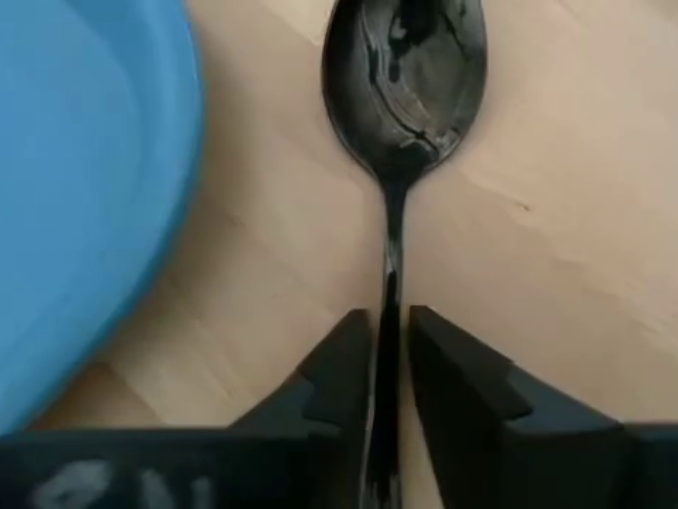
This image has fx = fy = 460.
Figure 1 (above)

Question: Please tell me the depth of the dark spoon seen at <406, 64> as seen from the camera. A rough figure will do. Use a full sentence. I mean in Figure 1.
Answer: The dark spoon seen at <406, 64> sits 4 inches from the camera.

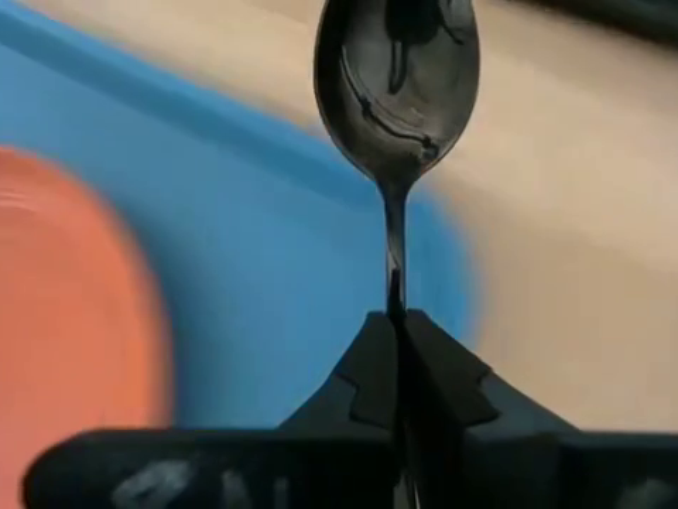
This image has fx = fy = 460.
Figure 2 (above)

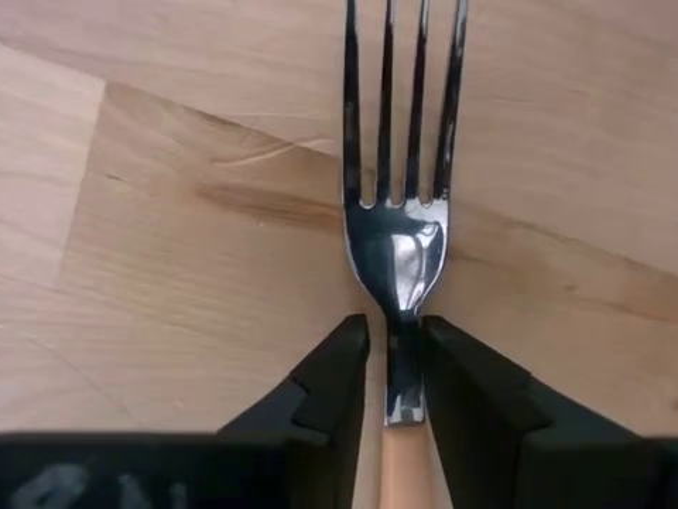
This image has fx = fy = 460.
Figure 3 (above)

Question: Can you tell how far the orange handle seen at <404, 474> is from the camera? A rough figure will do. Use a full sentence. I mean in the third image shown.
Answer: Along the camera's viewing axis, the orange handle seen at <404, 474> is 4 inches out.

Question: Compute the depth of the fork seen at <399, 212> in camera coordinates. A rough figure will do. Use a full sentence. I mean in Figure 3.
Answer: The z-distance from the camera to the fork seen at <399, 212> is 4 inches.

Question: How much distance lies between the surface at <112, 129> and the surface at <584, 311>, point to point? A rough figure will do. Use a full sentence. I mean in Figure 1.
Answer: Measured in 3D, the distance from the surface at <112, 129> to the surface at <584, 311> is 4 inches.

